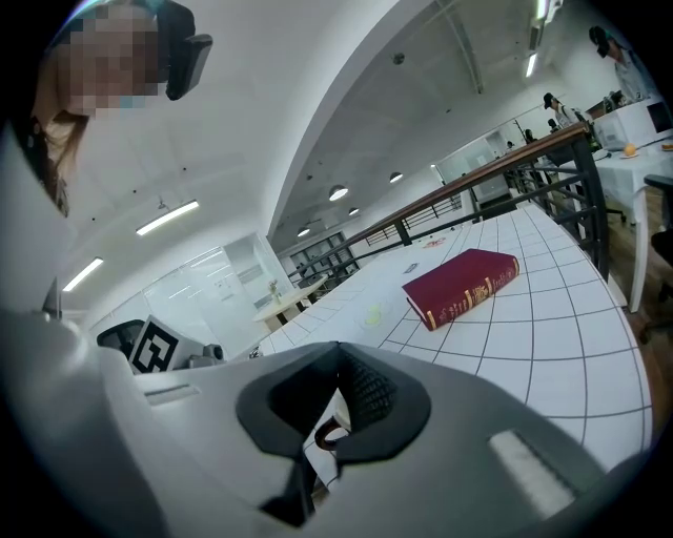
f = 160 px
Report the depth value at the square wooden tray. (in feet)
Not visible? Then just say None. None
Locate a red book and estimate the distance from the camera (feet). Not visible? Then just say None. column 462, row 287, 0.8 ft
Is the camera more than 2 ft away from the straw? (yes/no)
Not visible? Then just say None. None
